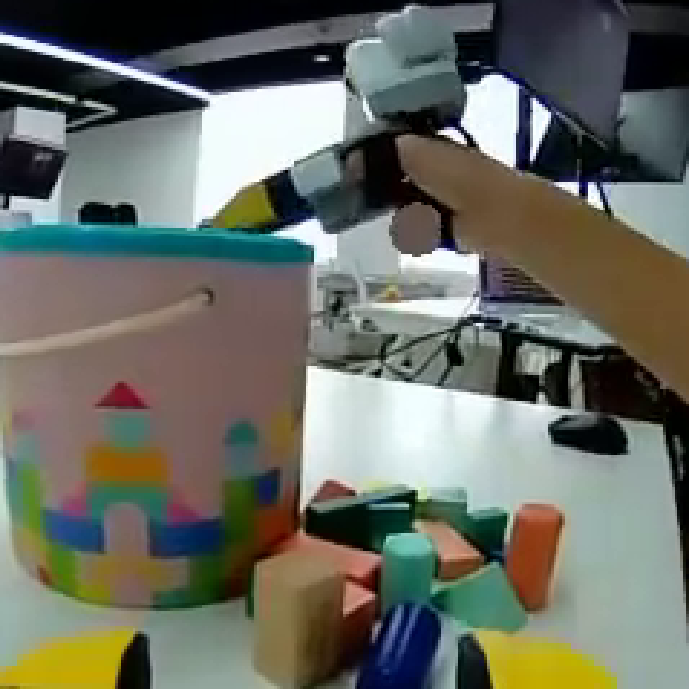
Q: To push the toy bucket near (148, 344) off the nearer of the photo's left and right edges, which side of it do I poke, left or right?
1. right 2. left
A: 1. right
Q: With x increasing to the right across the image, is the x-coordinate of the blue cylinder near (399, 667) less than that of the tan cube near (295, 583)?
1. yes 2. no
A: 2. no
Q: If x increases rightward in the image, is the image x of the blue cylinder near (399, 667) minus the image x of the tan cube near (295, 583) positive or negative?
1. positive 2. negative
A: 1. positive
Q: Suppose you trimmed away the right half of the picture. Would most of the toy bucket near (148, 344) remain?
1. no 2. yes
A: 2. yes
